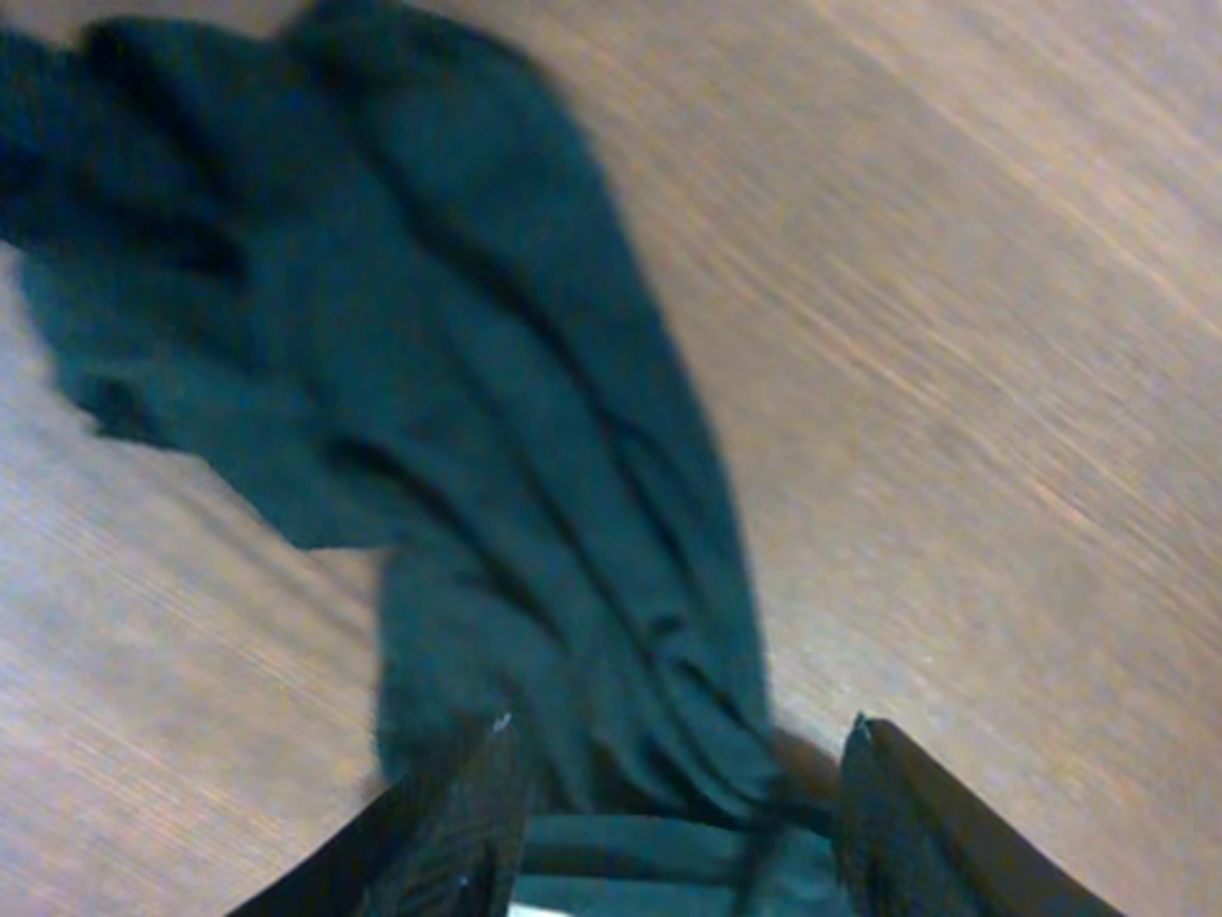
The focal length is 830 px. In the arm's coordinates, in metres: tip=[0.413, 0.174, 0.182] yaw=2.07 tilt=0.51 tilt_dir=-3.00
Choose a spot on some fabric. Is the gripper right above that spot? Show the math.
Fabric: at (344, 314)
Going straight down, the gripper lands at: (574, 585)
Error right in the picture ≈ -0.075 m
Error up in the picture ≈ 0.088 m
Picture right, in the arm's axes = (cos(yaw), sin(yaw)) = (cos(2.07), sin(2.07)) = (-0.479, 0.878)
Picture up, in the arm's axes = (-sin(yaw), cos(yaw)) = (-0.878, -0.479)
Move = error right × picture right + error up × picture up = -0.075 × (-0.479, 0.878) + 0.088 × (-0.878, -0.479) = (-0.041, -0.108) m
New position = tip + move = (0.413, 0.174) + (-0.041, -0.108) = (0.372, 0.066) m
Length of the move = √((-0.041)² + (-0.108)²) = 0.116 m
Lined up (within 0.02 m)? 0.116 ≥ 0.02, so no
